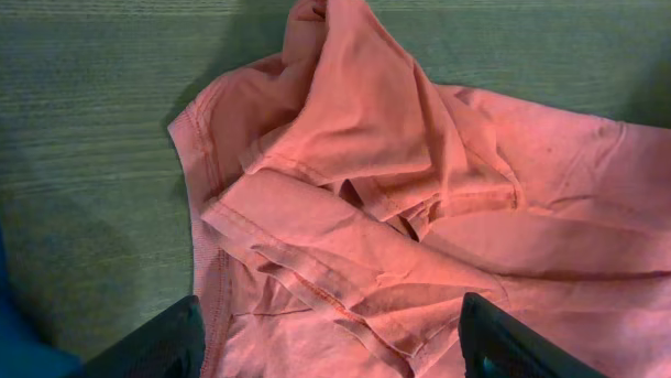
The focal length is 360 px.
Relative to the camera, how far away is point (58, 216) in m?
0.205

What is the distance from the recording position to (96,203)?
211 mm

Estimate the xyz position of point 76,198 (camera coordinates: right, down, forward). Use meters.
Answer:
(-0.153, 0.006, 0.208)

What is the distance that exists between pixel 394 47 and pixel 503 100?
0.113 m

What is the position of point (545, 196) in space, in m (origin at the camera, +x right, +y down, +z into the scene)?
(0.175, 0.006, 0.297)

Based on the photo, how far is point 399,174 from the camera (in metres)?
0.236

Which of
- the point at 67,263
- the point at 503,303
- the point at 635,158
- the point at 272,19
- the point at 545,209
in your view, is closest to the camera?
the point at 67,263

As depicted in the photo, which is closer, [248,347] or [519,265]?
[248,347]

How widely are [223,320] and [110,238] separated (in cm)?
8.3

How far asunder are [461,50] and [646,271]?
263 millimetres

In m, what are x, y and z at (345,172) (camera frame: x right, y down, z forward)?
(0.007, -0.011, 0.230)

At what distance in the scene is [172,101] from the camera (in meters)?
0.226

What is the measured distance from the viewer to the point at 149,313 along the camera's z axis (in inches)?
8.43

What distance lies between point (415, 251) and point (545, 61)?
0.210 meters

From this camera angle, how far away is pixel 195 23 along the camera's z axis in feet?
0.766

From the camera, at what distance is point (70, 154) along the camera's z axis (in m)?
0.209

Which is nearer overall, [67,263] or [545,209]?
[67,263]

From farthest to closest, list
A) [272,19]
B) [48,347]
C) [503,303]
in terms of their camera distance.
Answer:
[503,303] → [272,19] → [48,347]

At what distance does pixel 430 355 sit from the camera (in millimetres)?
244

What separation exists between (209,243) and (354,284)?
0.098 m

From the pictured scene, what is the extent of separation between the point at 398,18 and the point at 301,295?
0.712 feet

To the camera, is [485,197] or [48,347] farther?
[485,197]

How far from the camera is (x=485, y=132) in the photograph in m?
0.268
